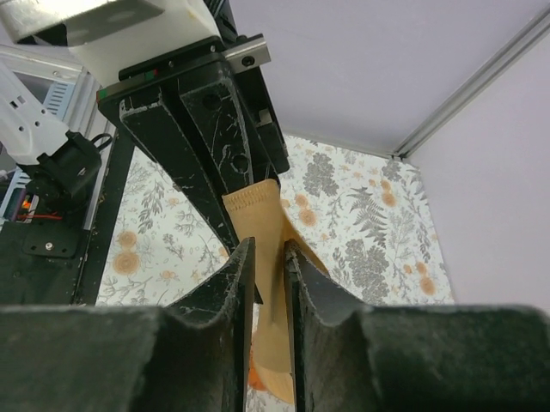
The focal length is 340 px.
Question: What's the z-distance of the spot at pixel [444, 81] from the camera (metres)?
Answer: Roughly 0.751 m.

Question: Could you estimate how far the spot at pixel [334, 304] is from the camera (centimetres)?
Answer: 7.9 cm or so.

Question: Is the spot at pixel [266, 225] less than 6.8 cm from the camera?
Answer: no

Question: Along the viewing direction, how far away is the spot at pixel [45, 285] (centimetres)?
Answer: 47.9 cm from the camera.

